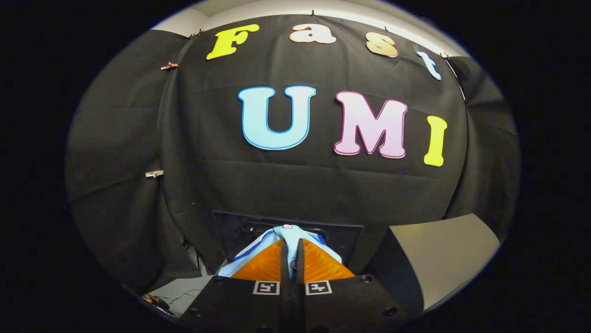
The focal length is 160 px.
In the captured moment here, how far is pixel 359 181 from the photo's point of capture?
2.226ft

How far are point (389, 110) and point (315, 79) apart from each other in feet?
1.206

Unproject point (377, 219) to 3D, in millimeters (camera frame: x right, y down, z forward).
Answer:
(430, 310, 706)

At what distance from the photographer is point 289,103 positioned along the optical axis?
0.624 m

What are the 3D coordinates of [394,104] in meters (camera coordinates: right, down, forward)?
(0.467, -0.342, 0.584)

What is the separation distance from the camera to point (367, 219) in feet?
2.329

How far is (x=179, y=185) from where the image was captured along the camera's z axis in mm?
709

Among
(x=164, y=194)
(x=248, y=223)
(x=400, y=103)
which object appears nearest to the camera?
(x=248, y=223)

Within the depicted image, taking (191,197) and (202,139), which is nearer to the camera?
(202,139)

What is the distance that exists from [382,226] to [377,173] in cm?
35.8

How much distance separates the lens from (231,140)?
0.668m

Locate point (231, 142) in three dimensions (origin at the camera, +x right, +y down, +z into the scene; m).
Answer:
(-0.289, -0.128, 0.670)

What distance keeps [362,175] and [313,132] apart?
0.310m

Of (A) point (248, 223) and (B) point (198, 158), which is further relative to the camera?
(B) point (198, 158)

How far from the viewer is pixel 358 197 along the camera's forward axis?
0.693m

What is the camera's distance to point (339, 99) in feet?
1.996

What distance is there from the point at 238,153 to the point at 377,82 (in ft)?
2.492

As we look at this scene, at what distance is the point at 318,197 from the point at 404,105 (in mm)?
673

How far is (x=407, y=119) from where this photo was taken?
590mm

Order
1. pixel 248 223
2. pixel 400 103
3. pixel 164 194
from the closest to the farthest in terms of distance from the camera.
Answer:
pixel 248 223, pixel 400 103, pixel 164 194

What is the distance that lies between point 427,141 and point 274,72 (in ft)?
2.782

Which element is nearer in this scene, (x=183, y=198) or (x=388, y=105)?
(x=388, y=105)

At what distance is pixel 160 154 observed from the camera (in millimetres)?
629
